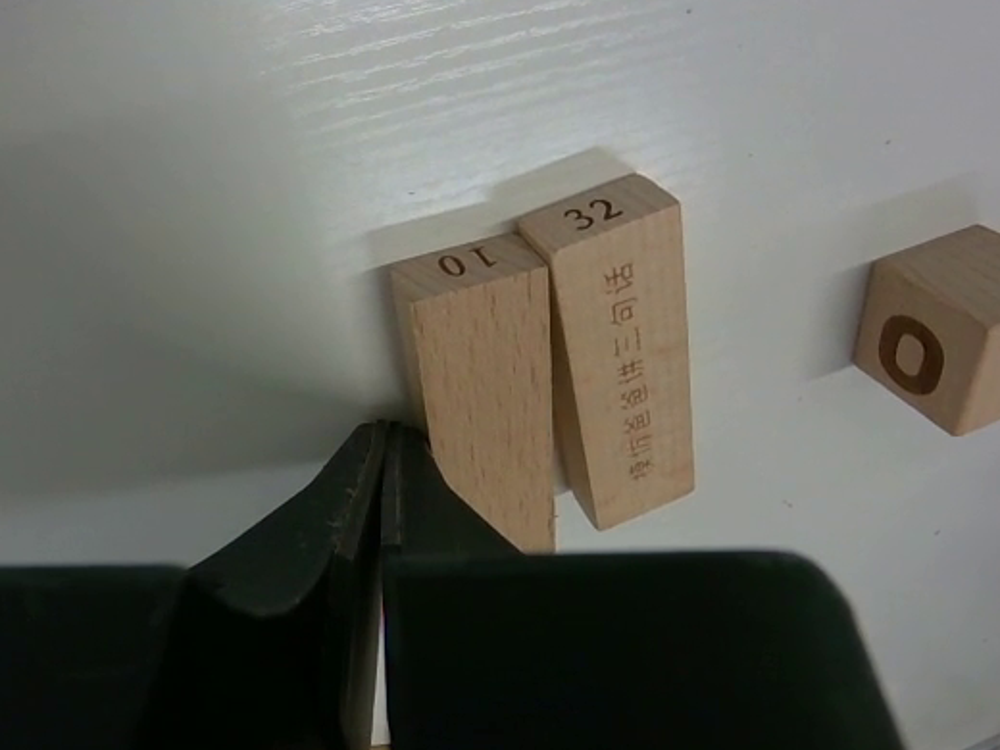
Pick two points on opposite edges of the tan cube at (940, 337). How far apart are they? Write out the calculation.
Real span: about 4.1 cm
Opposite edges: (940, 239), (940, 425)
Apparent span = 425 - 239 = 186 px
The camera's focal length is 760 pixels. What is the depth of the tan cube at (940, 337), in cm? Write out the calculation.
Distance = focal length * real span / apparent span = 760 * 4.1 / 186 = 16.8 cm
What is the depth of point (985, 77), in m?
0.15
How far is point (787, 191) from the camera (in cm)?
14.7
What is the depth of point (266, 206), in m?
0.12
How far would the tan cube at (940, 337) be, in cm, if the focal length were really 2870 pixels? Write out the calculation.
Distance = focal length * real span / apparent span = 2870 * 4.1 / 186 = 63.3 cm
